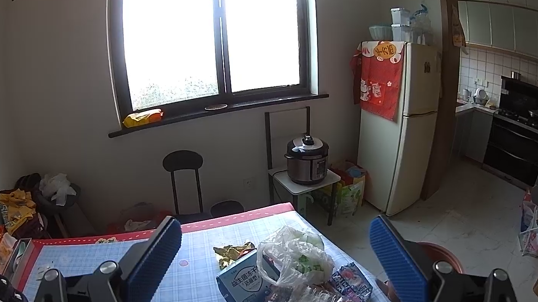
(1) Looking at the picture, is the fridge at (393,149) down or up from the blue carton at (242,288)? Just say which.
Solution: Up
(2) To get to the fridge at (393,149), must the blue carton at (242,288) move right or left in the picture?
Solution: Right
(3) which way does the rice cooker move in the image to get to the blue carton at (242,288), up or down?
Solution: Down
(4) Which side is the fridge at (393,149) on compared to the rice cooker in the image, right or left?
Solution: Right
